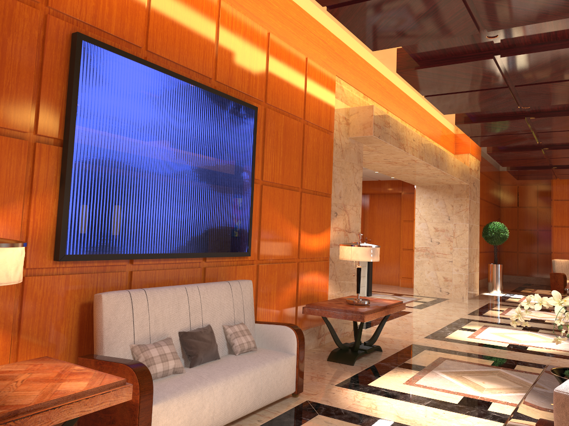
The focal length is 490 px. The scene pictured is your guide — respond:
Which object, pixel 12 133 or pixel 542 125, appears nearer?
pixel 12 133

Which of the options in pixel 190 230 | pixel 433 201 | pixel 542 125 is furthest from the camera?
pixel 433 201

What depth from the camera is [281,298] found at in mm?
5253

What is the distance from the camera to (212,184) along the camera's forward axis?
424 cm

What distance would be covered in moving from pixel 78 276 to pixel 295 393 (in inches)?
79.2

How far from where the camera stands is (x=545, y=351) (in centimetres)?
631

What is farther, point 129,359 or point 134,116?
point 134,116

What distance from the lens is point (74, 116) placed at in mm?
3101

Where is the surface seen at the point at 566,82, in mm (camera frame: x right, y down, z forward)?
(3321, -1309, 5798)

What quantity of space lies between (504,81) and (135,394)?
5262 mm

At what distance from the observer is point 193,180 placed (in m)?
4.04

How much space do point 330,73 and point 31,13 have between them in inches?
157

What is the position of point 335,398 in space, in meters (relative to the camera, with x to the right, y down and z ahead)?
(0.43, 1.72, 4.12)

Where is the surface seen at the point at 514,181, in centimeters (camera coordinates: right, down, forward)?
(827, -42, 1769)

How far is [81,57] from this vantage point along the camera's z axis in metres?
3.16

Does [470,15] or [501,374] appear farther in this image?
[501,374]

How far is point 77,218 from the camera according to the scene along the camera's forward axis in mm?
3123

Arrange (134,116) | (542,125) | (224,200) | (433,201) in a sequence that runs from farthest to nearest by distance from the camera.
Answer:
(433,201), (542,125), (224,200), (134,116)

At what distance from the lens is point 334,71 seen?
253 inches

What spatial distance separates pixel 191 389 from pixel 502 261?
16.9m

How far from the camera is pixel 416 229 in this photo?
12419 millimetres

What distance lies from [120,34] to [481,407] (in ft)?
13.3

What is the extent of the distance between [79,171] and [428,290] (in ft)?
34.5
